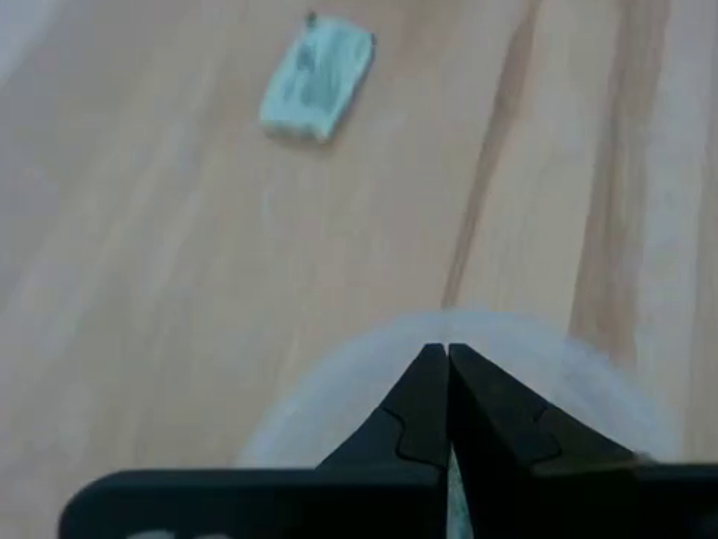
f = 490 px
Which is the closer of the two, pixel (591, 357) or pixel (648, 154)? pixel (591, 357)
I'm checking: pixel (703, 331) further than 300 mm from the camera? Answer yes or no. no
Of pixel (198, 345) and pixel (446, 113), which has the smaller depth? pixel (198, 345)
Depth of pixel (29, 485) from the viewer? Roughly is fine. 148 mm
For this image, determine the depth of pixel (326, 292). Roughly is fine. 169 mm
Q: distance between pixel (29, 485) and pixel (648, 154)? Roughly is fine. 247 mm
